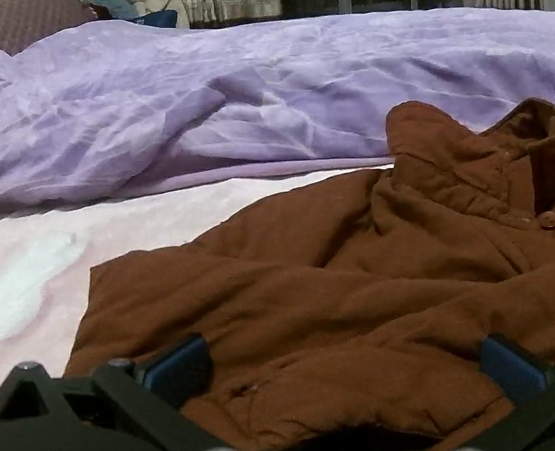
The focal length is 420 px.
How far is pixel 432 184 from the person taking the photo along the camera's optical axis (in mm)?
196

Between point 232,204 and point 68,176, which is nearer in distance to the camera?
point 232,204

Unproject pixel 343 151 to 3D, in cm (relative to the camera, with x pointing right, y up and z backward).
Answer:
(4.6, 5.3, -29.4)

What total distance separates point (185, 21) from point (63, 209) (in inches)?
78.24

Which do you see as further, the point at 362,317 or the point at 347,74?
the point at 347,74

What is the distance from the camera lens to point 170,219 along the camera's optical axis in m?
0.24

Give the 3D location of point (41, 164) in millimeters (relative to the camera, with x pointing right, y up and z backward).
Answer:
(-210, 54, -324)

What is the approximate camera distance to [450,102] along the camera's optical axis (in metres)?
0.29

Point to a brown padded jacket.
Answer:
(392,273)

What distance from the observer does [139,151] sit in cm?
32.0

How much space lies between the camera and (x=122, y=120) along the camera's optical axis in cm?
32.5

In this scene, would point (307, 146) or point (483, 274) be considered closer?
point (483, 274)

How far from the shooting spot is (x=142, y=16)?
1969 millimetres

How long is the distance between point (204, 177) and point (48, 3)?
1.79 meters

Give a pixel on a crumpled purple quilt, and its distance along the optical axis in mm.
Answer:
(223, 105), 332 mm

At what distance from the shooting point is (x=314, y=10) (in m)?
2.90

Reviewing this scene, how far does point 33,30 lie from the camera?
132.1 cm

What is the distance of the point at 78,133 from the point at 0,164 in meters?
0.09

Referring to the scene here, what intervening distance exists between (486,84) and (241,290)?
0.26m
